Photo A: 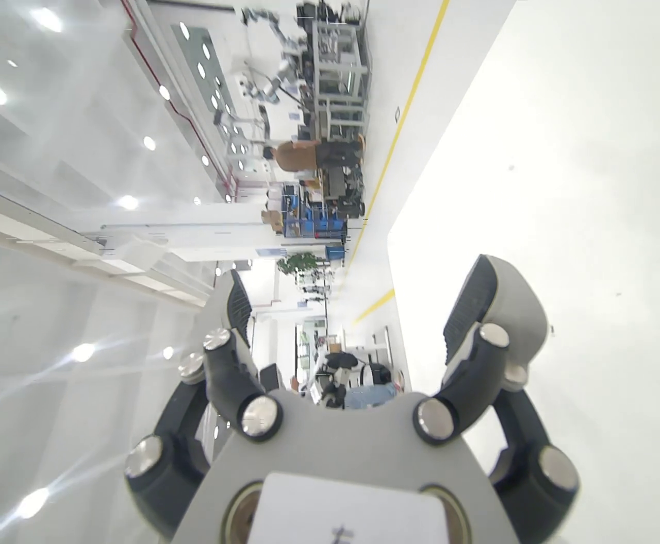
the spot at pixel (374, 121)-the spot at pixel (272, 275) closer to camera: the spot at pixel (374, 121)
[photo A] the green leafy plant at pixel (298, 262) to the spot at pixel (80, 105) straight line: 15.0 ft
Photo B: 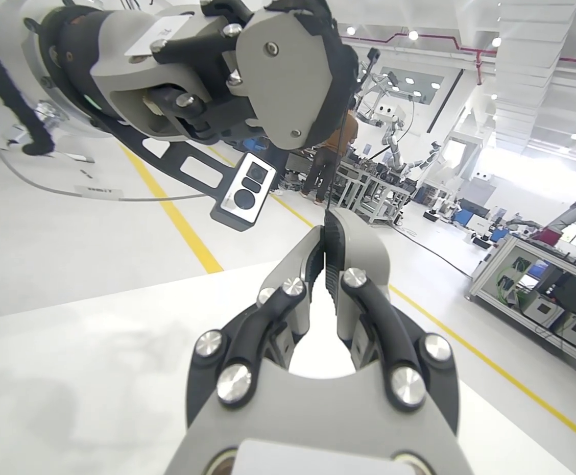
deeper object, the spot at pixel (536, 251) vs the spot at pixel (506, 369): the spot at pixel (536, 251)
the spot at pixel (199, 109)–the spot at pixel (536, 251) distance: 11.4 ft
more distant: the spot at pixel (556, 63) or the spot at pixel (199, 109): the spot at pixel (556, 63)
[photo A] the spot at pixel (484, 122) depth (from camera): 1.1 ft
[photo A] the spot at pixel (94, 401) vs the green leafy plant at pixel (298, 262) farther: the green leafy plant at pixel (298, 262)
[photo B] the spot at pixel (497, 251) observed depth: 7.8 ft
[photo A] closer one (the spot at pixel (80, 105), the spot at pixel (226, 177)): the spot at pixel (80, 105)
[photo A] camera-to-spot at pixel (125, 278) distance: 15.1 ft
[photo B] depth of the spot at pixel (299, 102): 0.3 ft
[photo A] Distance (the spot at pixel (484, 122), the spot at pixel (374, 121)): 11.3 ft
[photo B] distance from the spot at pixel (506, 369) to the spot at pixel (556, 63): 15.7 ft
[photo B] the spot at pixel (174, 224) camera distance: 5.9 ft
